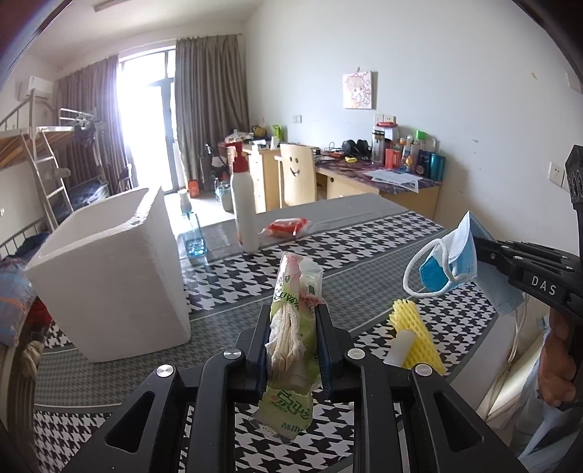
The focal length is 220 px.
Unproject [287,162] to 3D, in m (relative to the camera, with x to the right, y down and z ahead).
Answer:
(-0.034, -0.544, 1.272)

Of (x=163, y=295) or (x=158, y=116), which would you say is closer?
(x=163, y=295)

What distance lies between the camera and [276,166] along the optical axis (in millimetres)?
1781

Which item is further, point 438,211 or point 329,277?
point 438,211

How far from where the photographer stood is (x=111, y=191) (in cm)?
247.4

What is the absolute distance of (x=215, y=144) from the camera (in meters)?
3.14

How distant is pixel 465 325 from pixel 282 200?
56.78 inches

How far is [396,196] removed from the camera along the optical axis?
29.90 inches

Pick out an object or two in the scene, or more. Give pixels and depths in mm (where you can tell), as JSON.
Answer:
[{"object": "white foam box", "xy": [109, 269], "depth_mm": 149}, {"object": "red packet", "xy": [287, 226], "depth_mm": 442}, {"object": "white bottle", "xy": [245, 211], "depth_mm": 361}, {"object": "yellow foam net", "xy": [415, 338]}, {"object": "tissue pack", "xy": [291, 327], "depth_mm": 91}]

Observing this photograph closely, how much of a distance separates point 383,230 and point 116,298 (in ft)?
1.62

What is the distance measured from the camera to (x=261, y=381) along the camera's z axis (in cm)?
6.7

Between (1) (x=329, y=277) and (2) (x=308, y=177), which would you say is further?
(2) (x=308, y=177)

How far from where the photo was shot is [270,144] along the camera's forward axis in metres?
1.83

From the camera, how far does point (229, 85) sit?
2.76m

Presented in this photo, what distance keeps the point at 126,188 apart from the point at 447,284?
335.4cm

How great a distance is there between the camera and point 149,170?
2.92 meters

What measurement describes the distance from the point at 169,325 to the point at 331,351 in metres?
0.20

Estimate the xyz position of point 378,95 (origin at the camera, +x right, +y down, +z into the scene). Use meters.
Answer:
(0.562, -1.037, 1.124)
